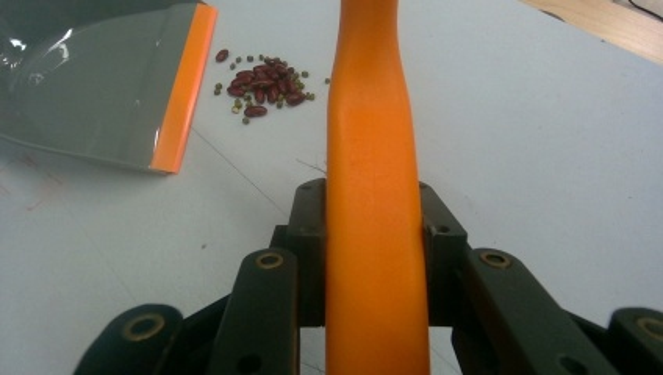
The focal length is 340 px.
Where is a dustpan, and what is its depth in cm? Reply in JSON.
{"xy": [102, 58], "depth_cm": 27.4}
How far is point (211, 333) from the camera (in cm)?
6.5
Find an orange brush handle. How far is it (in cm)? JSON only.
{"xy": [376, 271], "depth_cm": 7.6}
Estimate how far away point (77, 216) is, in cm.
20.8
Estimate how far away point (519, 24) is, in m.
0.300
